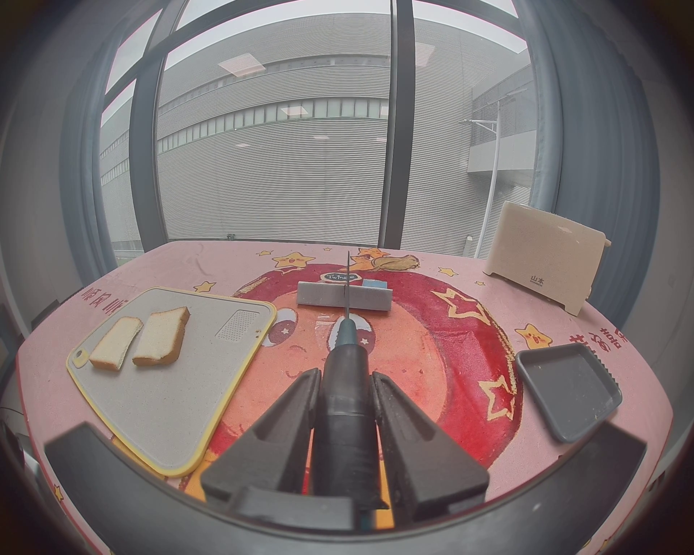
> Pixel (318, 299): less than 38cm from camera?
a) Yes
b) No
a
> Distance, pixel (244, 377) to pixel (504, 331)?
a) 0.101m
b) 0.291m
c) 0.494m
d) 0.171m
b
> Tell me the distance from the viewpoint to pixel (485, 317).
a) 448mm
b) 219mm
b
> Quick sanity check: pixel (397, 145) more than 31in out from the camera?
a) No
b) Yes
a
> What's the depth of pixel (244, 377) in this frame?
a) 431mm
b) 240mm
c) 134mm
c
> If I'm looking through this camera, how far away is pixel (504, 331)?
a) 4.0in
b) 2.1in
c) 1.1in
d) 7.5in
d
